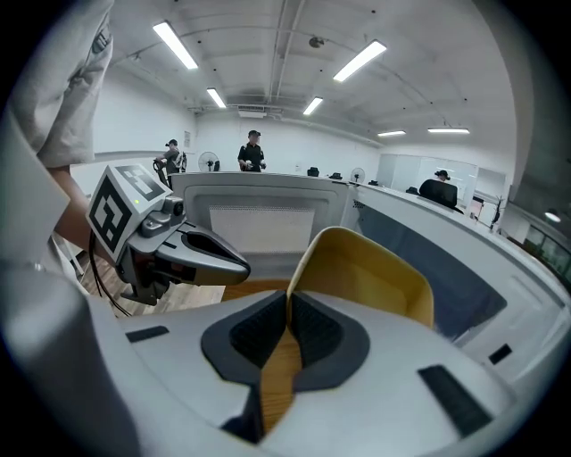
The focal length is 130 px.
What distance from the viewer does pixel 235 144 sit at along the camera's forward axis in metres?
4.464

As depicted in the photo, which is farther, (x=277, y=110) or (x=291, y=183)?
(x=277, y=110)

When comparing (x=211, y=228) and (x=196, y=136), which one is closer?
(x=211, y=228)

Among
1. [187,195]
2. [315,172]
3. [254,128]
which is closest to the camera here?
[187,195]

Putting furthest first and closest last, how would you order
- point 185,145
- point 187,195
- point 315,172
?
1. point 315,172
2. point 185,145
3. point 187,195

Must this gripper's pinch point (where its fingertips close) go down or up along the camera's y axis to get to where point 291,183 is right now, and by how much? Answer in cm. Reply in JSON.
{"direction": "up", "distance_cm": 12.6}

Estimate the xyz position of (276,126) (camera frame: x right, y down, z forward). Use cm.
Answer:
(-49.1, -372.5, 446.5)

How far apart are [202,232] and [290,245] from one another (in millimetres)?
187

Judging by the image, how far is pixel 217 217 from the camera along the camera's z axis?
0.799 ft

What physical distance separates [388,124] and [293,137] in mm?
4105

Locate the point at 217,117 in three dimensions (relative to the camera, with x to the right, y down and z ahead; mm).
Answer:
(-2687, -3997, 3905)

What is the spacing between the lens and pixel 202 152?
432.9 centimetres

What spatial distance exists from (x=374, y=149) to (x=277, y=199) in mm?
7438

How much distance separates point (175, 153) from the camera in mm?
2180

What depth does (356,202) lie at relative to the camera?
266mm

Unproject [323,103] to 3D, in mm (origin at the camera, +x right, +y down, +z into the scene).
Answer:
(1241, -4372, 3815)

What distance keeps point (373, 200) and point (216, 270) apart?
0.254 m

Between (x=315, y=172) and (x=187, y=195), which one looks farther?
(x=315, y=172)

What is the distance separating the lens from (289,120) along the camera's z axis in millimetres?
4321

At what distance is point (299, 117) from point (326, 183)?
5533 mm

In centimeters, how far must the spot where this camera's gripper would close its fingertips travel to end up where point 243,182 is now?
18.5

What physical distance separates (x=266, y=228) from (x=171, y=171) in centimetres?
323.4

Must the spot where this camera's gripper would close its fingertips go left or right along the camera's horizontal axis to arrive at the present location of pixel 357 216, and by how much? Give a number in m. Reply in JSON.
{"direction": "right", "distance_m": 0.159}

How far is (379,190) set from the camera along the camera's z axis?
0.193 m

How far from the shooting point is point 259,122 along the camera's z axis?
4302mm

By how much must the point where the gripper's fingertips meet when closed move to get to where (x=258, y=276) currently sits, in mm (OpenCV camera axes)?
(-70, 77, 212)

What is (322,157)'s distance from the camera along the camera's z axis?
527.5 centimetres
